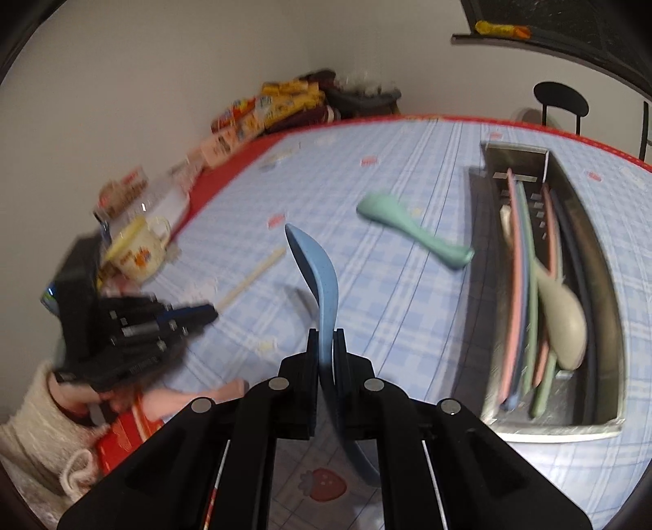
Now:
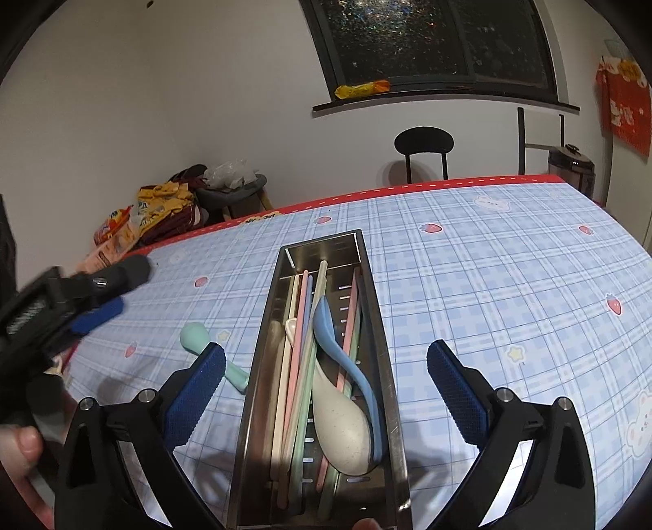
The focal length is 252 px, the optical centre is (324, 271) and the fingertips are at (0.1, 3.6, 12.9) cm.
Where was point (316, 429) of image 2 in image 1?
[548, 320]
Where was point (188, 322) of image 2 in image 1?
[364, 194]
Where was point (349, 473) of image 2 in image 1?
[570, 367]
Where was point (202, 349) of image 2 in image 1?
[400, 218]
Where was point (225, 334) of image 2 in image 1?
[419, 209]
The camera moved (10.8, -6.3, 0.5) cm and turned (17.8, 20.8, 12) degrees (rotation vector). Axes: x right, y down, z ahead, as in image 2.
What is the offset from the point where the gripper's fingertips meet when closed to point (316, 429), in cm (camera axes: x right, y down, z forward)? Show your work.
In image 1: (548, 320)
Lens distortion: too large to triangulate
Depth by eye ≈ 14.3 cm
Right of the camera ≈ -0.5 cm
Down from the camera ≈ 10.5 cm
From the fingertips = (right, down, depth) - fingertips = (-0.5, 10.5, 14.3) - (0.1, 3.6, 12.9) = (-0.6, 6.9, 1.4) cm
Between the fingers? no
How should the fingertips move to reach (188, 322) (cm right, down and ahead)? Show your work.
In image 1: (364, 194)
Lens distortion: too large to triangulate
Depth by eye ≈ 29.3 cm
Right of the camera ≈ -17.9 cm
Down from the camera ≈ 6.7 cm
From the fingertips = (right, down, depth) - fingertips = (-17.9, 6.7, 29.3) - (0.1, 3.6, 12.9) = (-18.0, 3.1, 16.4) cm
Between the fingers? no
